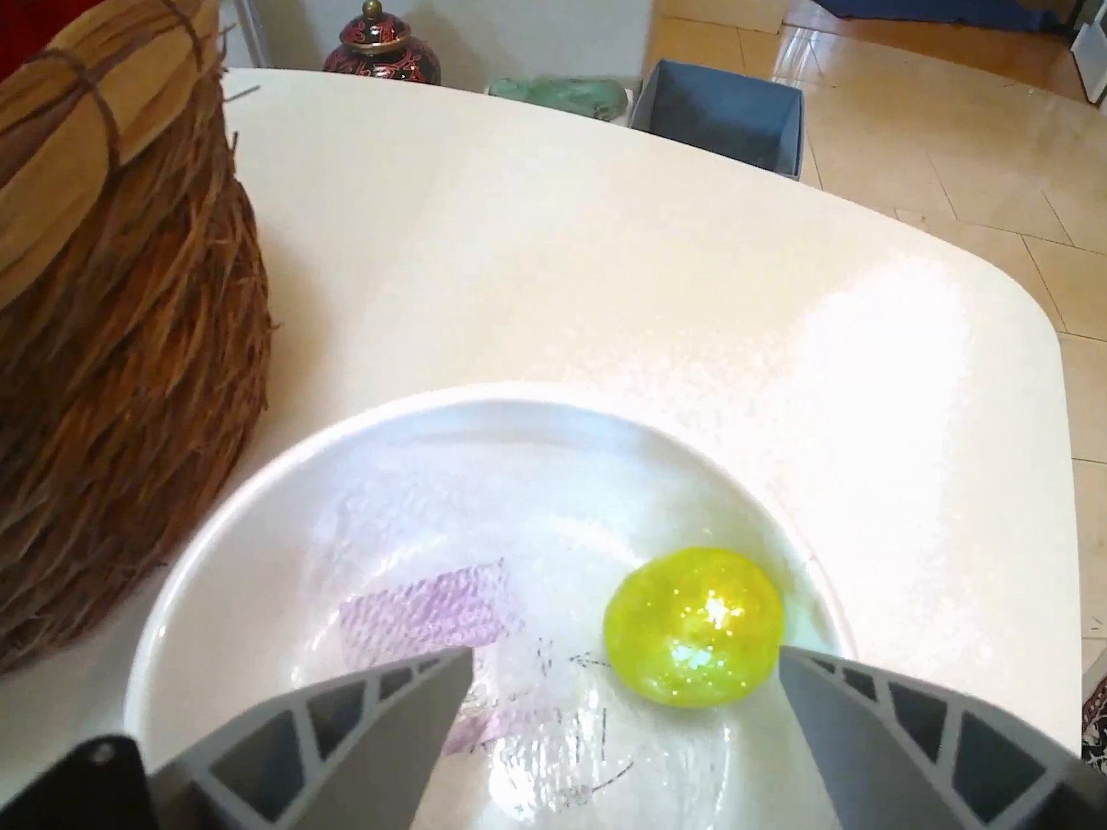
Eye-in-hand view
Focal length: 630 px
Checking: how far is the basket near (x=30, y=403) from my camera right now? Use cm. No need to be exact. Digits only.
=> 10
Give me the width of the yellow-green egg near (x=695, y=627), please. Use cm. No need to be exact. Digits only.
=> 4
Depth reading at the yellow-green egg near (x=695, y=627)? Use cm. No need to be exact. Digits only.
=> 13
